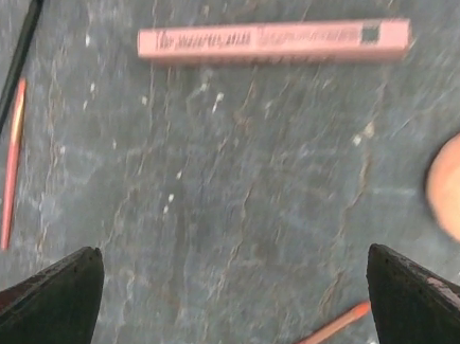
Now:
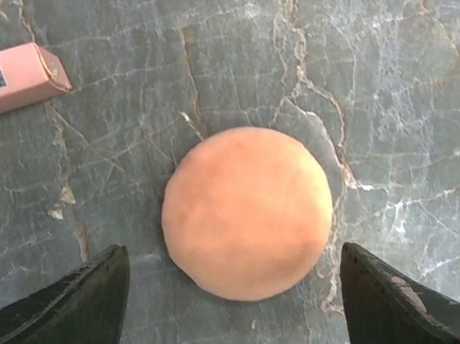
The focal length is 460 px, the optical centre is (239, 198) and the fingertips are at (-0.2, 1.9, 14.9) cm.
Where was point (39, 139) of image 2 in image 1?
[368, 86]
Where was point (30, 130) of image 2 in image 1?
[363, 78]
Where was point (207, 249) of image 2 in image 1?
[459, 196]
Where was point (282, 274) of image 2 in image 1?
out of view
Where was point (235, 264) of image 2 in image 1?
out of view
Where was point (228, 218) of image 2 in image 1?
out of view
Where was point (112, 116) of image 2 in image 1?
[423, 86]
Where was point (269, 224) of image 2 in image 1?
out of view
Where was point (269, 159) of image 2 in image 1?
out of view
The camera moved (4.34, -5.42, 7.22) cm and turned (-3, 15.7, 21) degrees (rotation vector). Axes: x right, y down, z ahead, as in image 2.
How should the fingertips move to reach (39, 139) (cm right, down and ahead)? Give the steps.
In image 1: (368, 86)
Lens distortion: small
Corrected for the turn = (368, 86) rotated by (3, -15.7, -21) degrees = (190, 48)
Disparity in x = 190 - 39 = 151 px
Pixels from centre = 190 - 239 = -49 px
Depth = (focal length * move right - pixels from centre * move ahead) / disparity = (460 * 4.34 - (-49) * 7.22) / 151 = (1996.4 - (-353.78)) / 151 = 2350.18 / 151 = 15.6 cm
Right of the camera = (x - centre x) * depth / focal length = (39 - 239) * 15.6 / 460 = -6.8 cm
Down from the camera = (y - centre y) * depth / focal length = (139 - 198) * 15.6 / 460 = -2.0 cm
From the fingertips = (right, down, depth) - fingertips = (-6.8, -2.0, 15.6) - (-0.2, 1.9, 14.9) = (-6.6, -3.9, 0.7) cm
If I closed now, would that point be between the fingertips? no
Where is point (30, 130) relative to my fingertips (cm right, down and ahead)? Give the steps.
In image 1: (363, 78)
Lens distortion: small
Corrected for the turn = (363, 78) rotated by (3, -15.7, -21) degrees = (183, 41)
Disparity in x = 183 - 30 = 153 px
Pixels from centre = 183 - 239 = -56 px
Depth = (focal length * move right - pixels from centre * move ahead) / disparity = (460 * 4.34 - (-56) * 7.22) / 153 = (1996.4 - (-404.32)) / 153 = 2400.72 / 153 = 15.7 cm
Right of the camera = (x - centre x) * depth / focal length = (30 - 239) * 15.7 / 460 = -7.1 cm
Down from the camera = (y - centre y) * depth / focal length = (130 - 198) * 15.7 / 460 = -2.3 cm
From the fingertips = (right, down, depth) - fingertips = (-7.1, -2.3, 15.7) - (-0.2, 1.9, 14.9) = (-6.9, -4.2, 0.8) cm
If I closed now, would that point be between the fingertips? no
